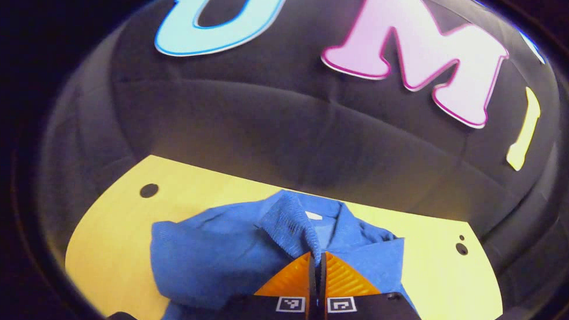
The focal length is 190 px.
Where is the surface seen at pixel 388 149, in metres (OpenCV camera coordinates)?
(0.206, -0.030, 0.331)

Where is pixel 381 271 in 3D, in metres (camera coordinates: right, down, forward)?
(0.158, 0.212, 0.227)

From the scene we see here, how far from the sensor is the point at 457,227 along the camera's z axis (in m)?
0.359

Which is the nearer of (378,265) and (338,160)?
(378,265)

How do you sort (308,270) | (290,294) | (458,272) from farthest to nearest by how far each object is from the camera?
(458,272)
(308,270)
(290,294)

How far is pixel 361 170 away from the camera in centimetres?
37.6

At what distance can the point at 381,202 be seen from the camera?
41.3cm

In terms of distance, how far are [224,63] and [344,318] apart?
40.4cm

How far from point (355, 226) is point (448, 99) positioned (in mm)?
359

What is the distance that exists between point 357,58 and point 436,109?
182 mm

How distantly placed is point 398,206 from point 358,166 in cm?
18.7

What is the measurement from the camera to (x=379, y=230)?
1.103 ft

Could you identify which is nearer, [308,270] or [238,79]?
[308,270]

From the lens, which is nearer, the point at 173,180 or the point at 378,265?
the point at 378,265

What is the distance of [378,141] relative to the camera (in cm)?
32.9

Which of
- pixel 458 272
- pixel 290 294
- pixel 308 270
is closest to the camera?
pixel 290 294

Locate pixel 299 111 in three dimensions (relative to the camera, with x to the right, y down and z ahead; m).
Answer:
(0.024, -0.101, 0.332)

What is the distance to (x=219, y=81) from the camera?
0.321 metres

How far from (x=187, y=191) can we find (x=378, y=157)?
44.5 centimetres

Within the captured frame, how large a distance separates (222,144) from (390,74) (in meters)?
0.374

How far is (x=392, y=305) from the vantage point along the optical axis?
0.150ft

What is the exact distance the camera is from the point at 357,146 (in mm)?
346

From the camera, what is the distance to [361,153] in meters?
0.353
